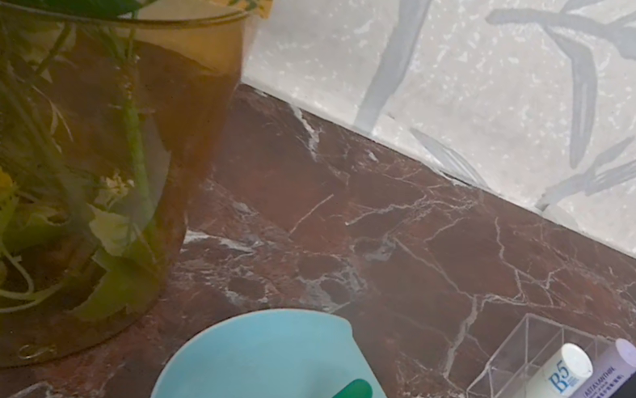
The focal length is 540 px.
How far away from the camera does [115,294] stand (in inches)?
10.69

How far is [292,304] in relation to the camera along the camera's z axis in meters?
0.330

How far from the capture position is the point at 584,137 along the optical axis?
1.619ft

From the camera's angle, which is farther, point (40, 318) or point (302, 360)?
point (302, 360)

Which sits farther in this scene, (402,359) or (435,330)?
(435,330)

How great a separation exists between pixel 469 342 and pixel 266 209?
0.160 m

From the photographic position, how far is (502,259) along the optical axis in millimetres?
431

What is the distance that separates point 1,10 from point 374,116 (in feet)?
1.237

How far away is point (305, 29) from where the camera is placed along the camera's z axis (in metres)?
0.484

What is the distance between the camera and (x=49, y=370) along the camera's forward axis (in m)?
0.265

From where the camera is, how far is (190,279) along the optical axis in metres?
0.321

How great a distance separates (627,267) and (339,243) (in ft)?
1.050

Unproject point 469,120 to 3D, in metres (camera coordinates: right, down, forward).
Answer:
(0.147, -0.069, 0.504)

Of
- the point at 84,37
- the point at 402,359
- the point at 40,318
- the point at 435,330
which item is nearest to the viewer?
the point at 84,37

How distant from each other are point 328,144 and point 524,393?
253 mm

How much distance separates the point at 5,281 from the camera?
242mm

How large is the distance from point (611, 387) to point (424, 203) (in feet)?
0.735

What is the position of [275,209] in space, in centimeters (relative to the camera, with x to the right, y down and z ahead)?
(-2.4, 0.7, 38.2)

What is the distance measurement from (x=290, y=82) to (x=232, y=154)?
13.2cm

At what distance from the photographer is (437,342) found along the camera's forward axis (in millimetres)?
344

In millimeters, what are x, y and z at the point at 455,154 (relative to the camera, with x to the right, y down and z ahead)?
(139, -41, 526)

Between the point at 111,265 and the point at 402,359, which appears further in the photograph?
the point at 402,359

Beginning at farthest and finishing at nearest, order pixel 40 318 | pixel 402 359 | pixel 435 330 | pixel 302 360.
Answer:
pixel 435 330 → pixel 402 359 → pixel 302 360 → pixel 40 318
